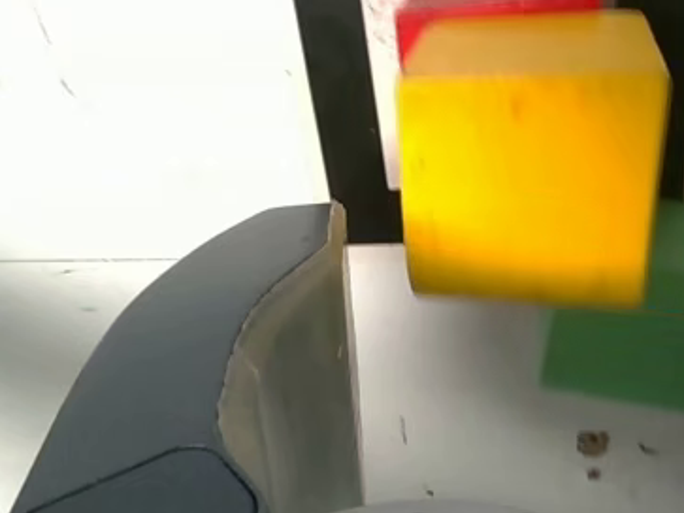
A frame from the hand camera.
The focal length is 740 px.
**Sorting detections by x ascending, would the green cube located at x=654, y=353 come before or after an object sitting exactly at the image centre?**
after

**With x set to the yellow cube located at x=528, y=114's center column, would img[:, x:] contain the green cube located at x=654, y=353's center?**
yes

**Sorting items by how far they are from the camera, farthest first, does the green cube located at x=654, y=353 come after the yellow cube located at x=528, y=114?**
no

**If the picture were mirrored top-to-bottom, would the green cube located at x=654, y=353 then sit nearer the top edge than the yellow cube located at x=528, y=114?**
yes

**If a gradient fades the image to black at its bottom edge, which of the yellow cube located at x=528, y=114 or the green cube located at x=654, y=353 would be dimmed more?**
the green cube

